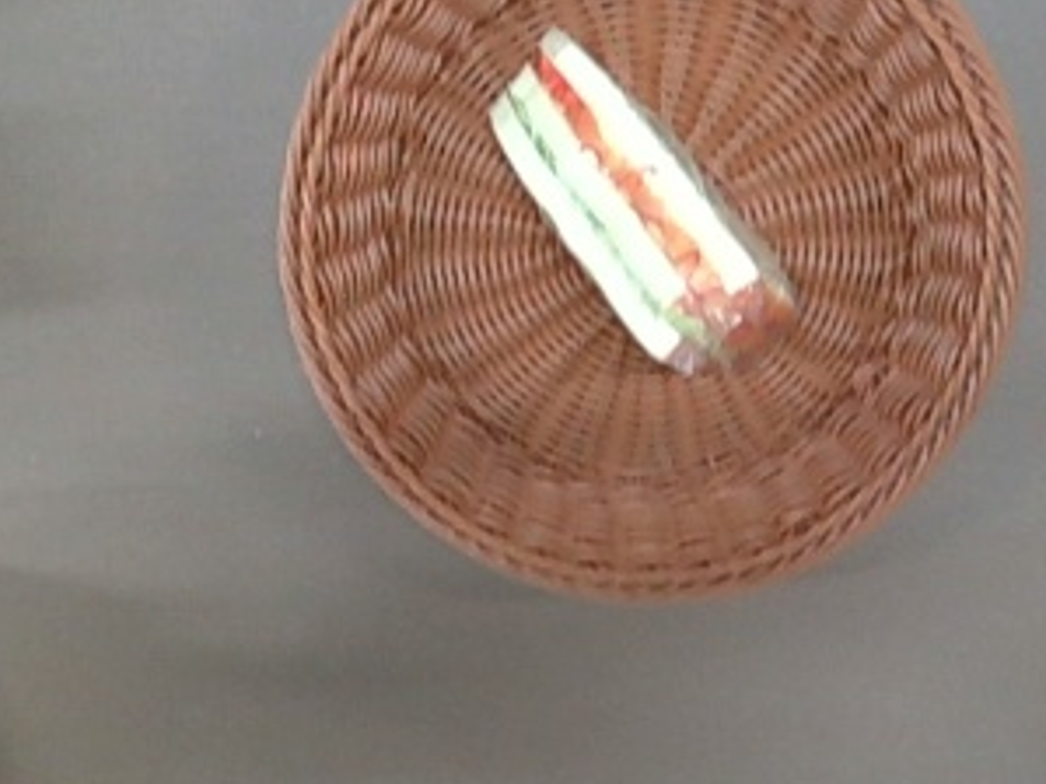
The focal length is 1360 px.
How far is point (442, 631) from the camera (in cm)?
64.0
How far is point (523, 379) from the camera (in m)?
0.593
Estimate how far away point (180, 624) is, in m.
0.640
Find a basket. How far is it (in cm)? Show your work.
Position in the image: (746, 1)
Edges: (285, 222), (1023, 222)
Size in the image = 1023 − 285 = 738 px
Physical size ≈ 29.0 cm
Depth = focal length × physical size ÷ size in the image = 1360 × 29.0 ÷ 738 = 53.4 cm
